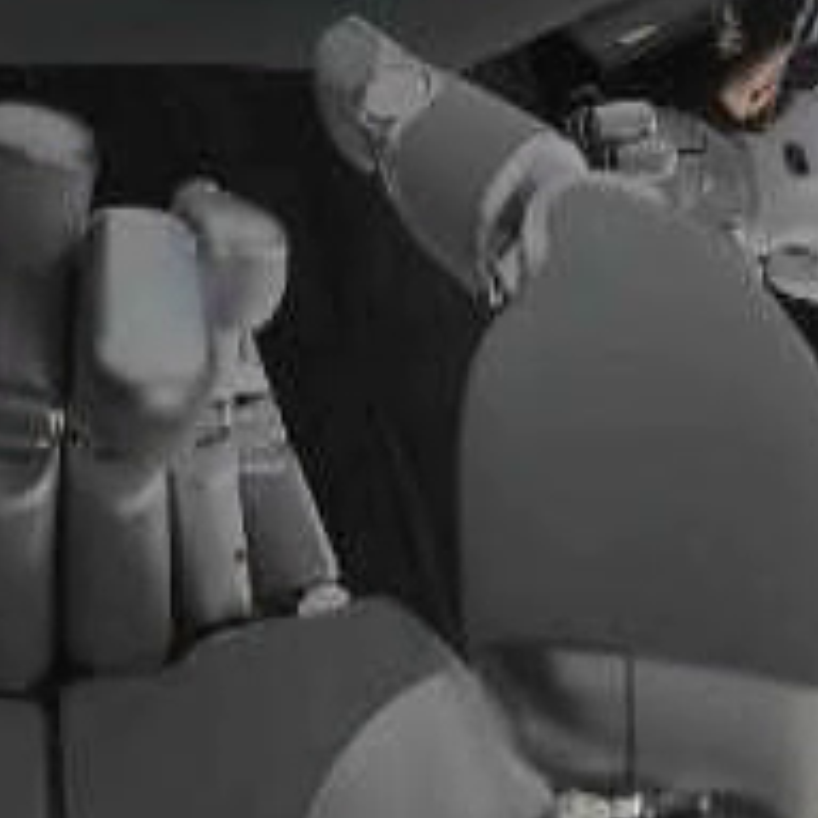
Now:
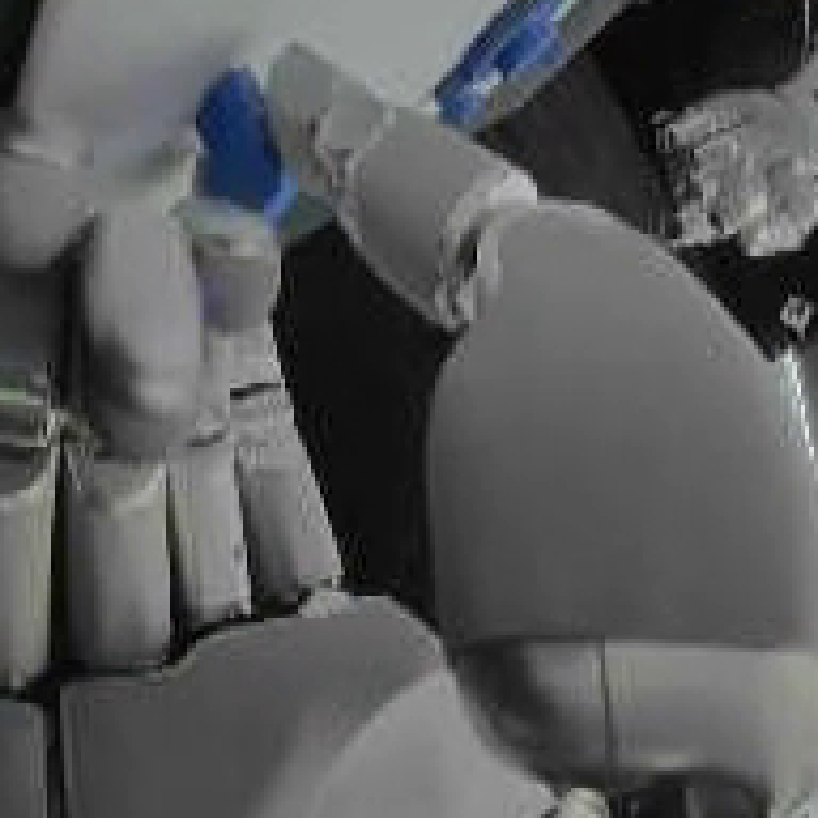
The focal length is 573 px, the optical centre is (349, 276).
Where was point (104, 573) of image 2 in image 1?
moved
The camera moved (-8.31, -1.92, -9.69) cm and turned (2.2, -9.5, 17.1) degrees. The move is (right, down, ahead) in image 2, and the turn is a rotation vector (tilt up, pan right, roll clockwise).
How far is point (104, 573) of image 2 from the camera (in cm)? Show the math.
Same point in image 1: it moved, so can't triangulate
Depth by eye: about 7.9 cm
